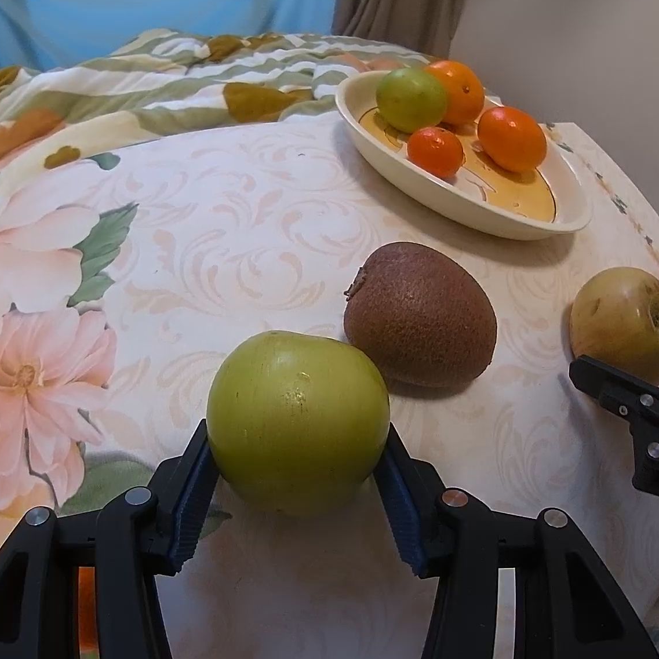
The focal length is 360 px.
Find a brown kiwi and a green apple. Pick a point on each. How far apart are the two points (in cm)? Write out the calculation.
Brown kiwi: at (417, 314), depth ≈ 11.5 cm
Green apple: at (298, 408), depth ≈ 8.4 cm
Gap across the image ≈ 4.7 cm
Depth gap = 11.5 − 8.4 = 3.1 cm
Total distance = √(gap across the image² + depth gap²) = √(4.7² + 3.1²) = 5.6 cm
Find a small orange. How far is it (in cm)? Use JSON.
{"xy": [510, 136], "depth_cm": 19.5}
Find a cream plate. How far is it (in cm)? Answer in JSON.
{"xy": [553, 199], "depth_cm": 21.2}
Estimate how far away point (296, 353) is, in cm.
9.0
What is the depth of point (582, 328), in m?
0.142
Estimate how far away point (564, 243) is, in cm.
20.1
